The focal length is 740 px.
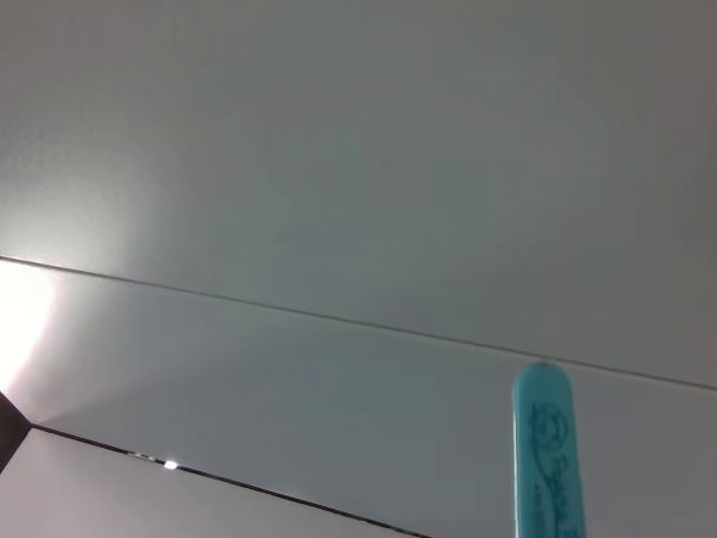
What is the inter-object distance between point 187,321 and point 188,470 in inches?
15.49

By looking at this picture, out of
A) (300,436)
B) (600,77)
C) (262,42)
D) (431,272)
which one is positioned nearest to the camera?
(600,77)

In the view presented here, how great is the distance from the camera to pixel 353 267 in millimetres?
506

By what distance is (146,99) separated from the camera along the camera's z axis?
452 mm

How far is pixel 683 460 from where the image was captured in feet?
1.765

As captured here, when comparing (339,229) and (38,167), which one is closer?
(339,229)

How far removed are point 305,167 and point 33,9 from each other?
0.177 metres

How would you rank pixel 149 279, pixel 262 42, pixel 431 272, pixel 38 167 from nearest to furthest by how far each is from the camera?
pixel 262 42 → pixel 431 272 → pixel 38 167 → pixel 149 279

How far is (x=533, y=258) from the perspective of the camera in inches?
17.18

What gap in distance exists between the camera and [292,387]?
0.674 metres

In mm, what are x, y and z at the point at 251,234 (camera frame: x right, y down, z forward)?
(-75, -24, 519)

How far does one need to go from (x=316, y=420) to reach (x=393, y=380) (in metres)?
0.141

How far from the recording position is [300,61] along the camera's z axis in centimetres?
38.9

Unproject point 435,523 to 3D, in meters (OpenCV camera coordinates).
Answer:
(0.083, 0.273, 0.795)

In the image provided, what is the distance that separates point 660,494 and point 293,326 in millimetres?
319

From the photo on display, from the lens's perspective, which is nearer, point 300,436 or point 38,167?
point 38,167

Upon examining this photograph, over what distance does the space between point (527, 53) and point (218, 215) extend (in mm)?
254

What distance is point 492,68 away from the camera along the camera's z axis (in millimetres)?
354

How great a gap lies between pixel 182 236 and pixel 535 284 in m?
0.262

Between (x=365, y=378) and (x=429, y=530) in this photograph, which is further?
(x=429, y=530)

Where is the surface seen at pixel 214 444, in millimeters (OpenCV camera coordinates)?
(-166, 202, 856)

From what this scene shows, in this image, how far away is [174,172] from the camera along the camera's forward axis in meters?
0.497

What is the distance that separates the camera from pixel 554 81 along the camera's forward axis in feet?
1.137
